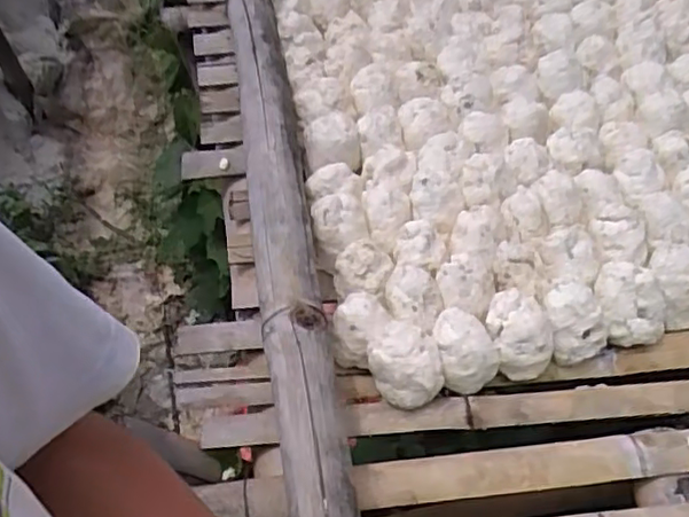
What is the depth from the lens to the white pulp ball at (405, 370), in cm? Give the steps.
Opposite edges: (405, 321), (405, 410)
Real size across the line of sight ≈ 8.6 cm
Apparent size = 410 − 321 = 89 px
Focal length ≈ 720 px
Depth = focal length × real size ÷ apparent size = 720 × 8.6 ÷ 89 = 69.6 cm
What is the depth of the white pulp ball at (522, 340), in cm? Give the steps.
Opposite edges: (507, 289), (534, 379)
Real size across the line of sight ≈ 9.3 cm
Apparent size = √((534 − 507)² + (379 − 289)²) = 94 px
Depth = focal length × real size ÷ apparent size = 720 × 9.3 ÷ 94 = 71.2 cm
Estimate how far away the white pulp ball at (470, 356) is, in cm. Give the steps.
Opposite edges: (455, 307), (476, 393)
Real size across the line of sight ≈ 8.7 cm
Apparent size = √((476 − 455)² + (393 − 307)²) = 89 px
Depth = focal length × real size ÷ apparent size = 720 × 8.7 ÷ 89 = 70.4 cm
